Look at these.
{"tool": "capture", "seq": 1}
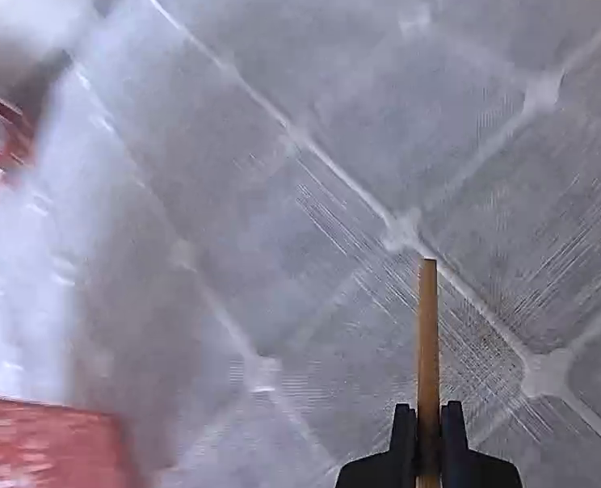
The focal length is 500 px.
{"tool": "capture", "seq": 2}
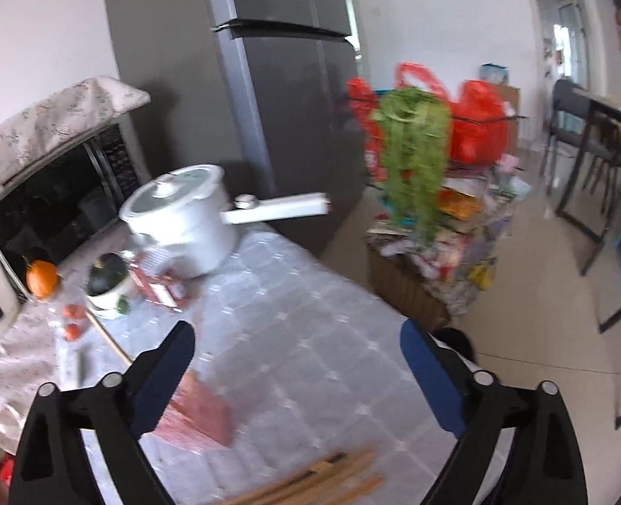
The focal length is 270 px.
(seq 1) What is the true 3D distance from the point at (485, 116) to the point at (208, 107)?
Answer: approximately 5.6 inches
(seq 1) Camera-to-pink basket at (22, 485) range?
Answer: approximately 6.0 inches
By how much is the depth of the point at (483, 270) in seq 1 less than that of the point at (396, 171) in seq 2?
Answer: 8.9 inches
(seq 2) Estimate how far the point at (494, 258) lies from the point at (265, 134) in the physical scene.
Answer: approximately 26.1 inches
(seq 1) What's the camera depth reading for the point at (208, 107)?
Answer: approximately 9.9 inches
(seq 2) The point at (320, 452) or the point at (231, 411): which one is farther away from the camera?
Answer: the point at (231, 411)
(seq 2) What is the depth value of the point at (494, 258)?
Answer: approximately 23.1 inches
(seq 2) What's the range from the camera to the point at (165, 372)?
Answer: approximately 3.1 inches
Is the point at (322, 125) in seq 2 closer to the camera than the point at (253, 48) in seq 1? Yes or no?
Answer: no
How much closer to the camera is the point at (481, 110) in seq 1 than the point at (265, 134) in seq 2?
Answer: 16.7 inches
